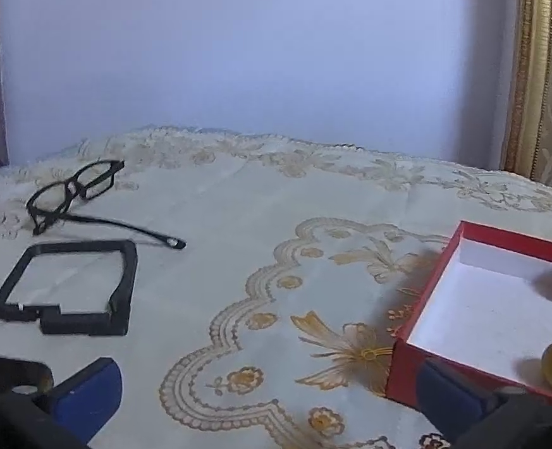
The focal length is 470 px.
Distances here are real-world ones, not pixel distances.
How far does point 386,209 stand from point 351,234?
83 millimetres

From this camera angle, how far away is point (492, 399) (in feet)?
0.29

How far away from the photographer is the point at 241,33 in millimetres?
950

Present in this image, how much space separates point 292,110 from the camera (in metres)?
0.99

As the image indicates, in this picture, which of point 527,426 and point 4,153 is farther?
point 4,153

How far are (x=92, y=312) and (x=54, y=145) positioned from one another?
100.7cm

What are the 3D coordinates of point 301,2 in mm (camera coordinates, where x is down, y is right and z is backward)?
(-463, 54, -909)

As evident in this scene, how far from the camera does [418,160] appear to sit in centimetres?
67.4

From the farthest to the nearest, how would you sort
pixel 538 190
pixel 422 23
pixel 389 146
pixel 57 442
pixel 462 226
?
pixel 389 146, pixel 422 23, pixel 538 190, pixel 462 226, pixel 57 442

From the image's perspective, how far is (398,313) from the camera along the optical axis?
285mm

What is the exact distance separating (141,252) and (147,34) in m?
0.80

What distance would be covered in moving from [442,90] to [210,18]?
1.696ft

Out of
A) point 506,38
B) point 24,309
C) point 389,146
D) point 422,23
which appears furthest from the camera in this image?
point 389,146

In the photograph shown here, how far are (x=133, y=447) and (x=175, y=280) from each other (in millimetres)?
149

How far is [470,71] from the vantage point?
89.4 cm

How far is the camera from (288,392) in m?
0.21

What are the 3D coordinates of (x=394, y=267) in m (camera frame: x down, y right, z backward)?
(0.032, 0.090, -0.349)

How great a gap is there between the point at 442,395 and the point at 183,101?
999mm

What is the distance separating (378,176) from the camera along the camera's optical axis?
22.52 inches

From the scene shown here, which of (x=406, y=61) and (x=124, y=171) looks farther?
(x=406, y=61)

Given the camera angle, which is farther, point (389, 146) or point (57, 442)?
point (389, 146)

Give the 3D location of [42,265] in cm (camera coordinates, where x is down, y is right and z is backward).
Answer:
(2.9, -17.5, -32.3)

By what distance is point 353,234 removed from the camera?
40.3 centimetres
